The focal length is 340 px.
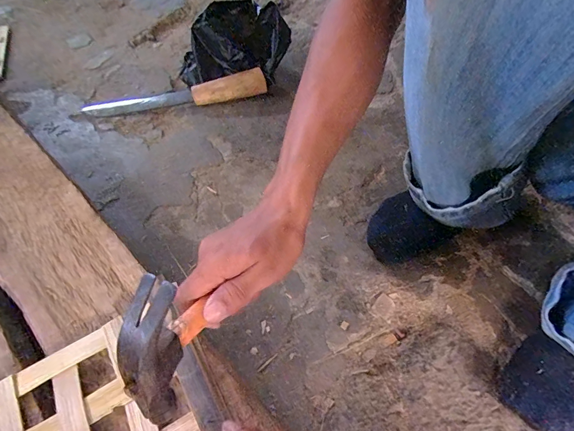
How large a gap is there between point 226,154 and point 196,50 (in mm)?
206

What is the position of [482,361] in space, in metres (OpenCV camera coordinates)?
(0.212, 0.158, 0.365)

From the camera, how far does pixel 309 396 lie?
13.75 inches

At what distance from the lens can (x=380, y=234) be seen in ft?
1.47

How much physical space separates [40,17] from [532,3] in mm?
1005

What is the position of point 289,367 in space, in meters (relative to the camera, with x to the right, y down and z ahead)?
(0.002, 0.164, 0.364)

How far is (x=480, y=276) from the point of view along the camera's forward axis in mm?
419

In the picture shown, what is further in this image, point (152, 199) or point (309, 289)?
point (152, 199)

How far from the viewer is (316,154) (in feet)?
0.96

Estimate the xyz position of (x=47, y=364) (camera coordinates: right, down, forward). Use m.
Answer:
(-0.221, 0.137, 0.312)

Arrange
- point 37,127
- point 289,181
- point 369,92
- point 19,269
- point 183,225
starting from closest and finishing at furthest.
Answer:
1. point 289,181
2. point 369,92
3. point 19,269
4. point 183,225
5. point 37,127

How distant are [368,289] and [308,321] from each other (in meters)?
0.09

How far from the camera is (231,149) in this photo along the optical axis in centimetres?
54.2

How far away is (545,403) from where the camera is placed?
1.106 feet

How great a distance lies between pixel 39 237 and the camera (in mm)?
396

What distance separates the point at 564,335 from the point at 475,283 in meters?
0.12

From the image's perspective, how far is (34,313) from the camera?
34.5cm

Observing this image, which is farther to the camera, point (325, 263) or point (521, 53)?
point (325, 263)

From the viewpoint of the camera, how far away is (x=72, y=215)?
1.349ft

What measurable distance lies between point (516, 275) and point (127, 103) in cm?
65.2

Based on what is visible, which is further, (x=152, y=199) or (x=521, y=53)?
(x=152, y=199)

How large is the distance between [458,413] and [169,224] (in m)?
0.40

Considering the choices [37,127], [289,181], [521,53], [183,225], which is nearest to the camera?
[521,53]
